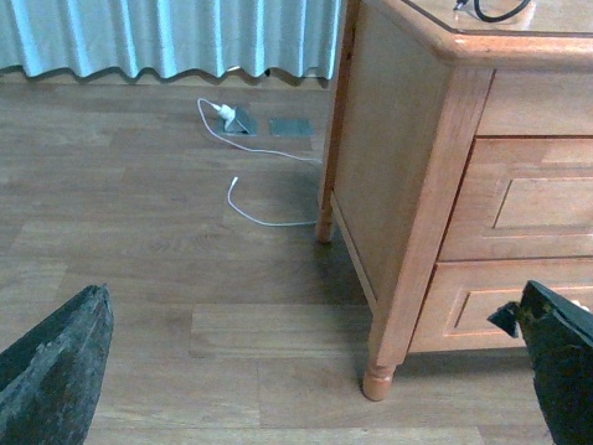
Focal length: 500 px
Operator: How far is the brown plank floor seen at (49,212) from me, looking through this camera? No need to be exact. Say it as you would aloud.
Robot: Ninety-nine centimetres
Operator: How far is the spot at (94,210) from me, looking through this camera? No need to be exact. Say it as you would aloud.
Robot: One hundred one centimetres
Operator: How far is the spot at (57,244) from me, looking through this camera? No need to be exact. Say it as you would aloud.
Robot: Ninety-two centimetres
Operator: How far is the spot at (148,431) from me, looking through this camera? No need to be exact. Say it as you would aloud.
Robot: Sixty-four centimetres
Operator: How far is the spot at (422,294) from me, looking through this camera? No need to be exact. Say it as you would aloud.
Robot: Fifty-seven centimetres
